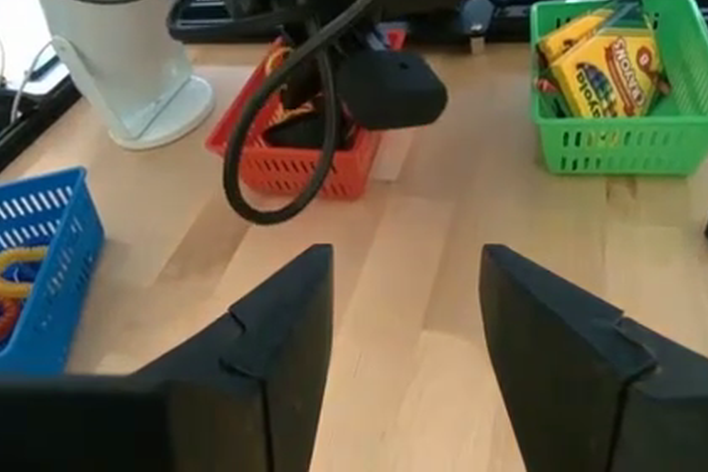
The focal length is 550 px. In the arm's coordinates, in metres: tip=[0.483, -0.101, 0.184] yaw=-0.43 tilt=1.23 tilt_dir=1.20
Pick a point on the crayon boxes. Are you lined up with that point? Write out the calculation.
Crayon boxes: at (602, 49)
Spot straight below the gripper: below the image
Offset right in the image ≈ 0.141 m
Offset up in the image ≈ 0.266 m
Image right, in the arm's axes = (cos(yaw), sin(yaw)) = (cos(-0.43), sin(-0.43)) = (0.909, -0.417)
Image up, in the arm's axes = (-sin(yaw), cos(yaw)) = (0.417, 0.909)
Move = offset right × image right + offset up × image up = 0.141 × (0.909, -0.417) + 0.266 × (0.417, 0.909) = (0.239, 0.183) m
Goal = tip + move = (0.483, -0.101) + (0.239, 0.183) = (0.722, 0.082) m
Length of the move = √(0.239² + 0.183²) = 0.301 m
Lined up (within 0.02 m)? 0.301 ≥ 0.02, so no
